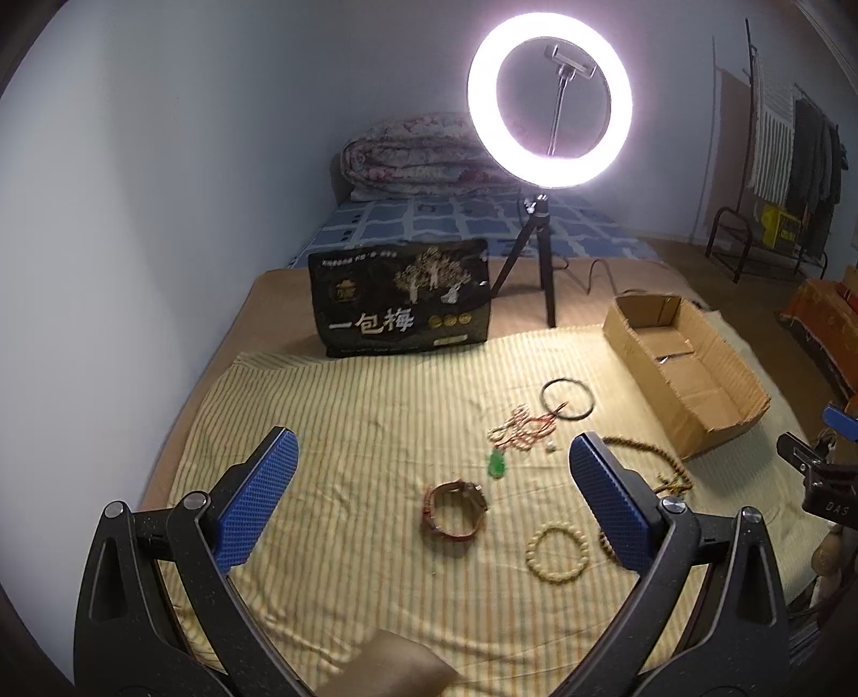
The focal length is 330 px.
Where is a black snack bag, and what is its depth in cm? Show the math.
Location: (402, 301)
Opposite edges: (398, 243), (410, 353)
Apparent size = √((410 − 398)² + (353 − 243)²) = 111 px
Actual size ≈ 14.8 cm
Depth = focal length × actual size ÷ apparent size = 330 × 14.8 ÷ 111 = 44.0 cm
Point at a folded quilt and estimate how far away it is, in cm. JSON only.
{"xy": [419, 156], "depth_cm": 105.6}
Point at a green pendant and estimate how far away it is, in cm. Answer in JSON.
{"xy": [497, 465], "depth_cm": 31.1}
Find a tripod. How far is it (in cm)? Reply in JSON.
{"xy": [544, 234], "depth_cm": 45.1}
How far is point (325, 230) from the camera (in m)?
0.950
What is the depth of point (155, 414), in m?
0.316
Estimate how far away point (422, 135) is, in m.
0.990
